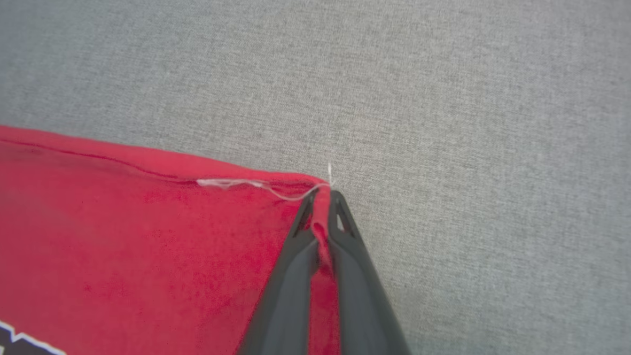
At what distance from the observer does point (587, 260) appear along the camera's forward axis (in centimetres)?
12.7

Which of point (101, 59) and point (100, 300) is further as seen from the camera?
point (101, 59)

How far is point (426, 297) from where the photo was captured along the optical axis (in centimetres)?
12.7

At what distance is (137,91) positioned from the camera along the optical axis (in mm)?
155

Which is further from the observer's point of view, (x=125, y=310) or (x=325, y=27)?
(x=325, y=27)

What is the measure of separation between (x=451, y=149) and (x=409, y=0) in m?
0.104

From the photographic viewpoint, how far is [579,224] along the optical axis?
0.427ft

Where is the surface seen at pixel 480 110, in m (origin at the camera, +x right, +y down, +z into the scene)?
(0.092, -0.037, 0.144)

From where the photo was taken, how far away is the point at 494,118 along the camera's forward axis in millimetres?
143

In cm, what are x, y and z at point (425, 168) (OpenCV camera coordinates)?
(5.8, -0.5, 13.8)

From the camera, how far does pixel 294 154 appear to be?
142 mm

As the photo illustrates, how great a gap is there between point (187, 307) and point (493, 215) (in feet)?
0.523

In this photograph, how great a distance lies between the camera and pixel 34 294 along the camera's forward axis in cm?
13.2

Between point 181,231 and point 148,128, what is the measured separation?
0.064m

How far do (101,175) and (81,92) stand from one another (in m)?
0.061

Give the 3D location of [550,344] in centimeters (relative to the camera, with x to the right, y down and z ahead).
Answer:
(11.2, 8.0, 12.1)

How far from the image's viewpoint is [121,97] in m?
0.154

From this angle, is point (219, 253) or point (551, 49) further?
point (551, 49)

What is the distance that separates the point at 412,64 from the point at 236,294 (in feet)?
0.517

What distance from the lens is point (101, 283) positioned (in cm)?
13.1

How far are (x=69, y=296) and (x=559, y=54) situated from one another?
1.013 feet
